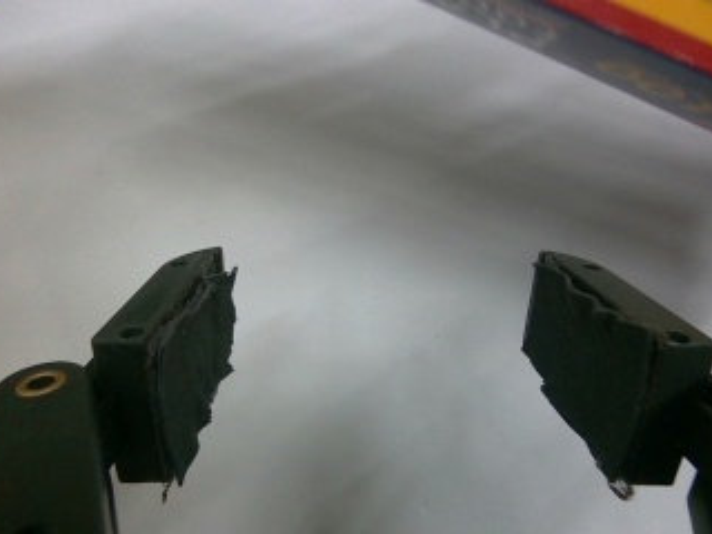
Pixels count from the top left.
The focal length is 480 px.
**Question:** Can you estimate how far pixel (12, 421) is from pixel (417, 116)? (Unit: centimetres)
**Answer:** about 23.6 centimetres

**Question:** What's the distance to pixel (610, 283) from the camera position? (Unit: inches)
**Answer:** about 3.5 inches

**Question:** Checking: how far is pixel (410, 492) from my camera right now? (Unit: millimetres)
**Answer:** about 142 millimetres

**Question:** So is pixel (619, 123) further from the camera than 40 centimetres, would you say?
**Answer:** nope

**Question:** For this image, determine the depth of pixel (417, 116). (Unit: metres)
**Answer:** about 0.258 metres

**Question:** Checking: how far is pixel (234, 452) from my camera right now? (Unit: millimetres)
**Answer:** about 147 millimetres

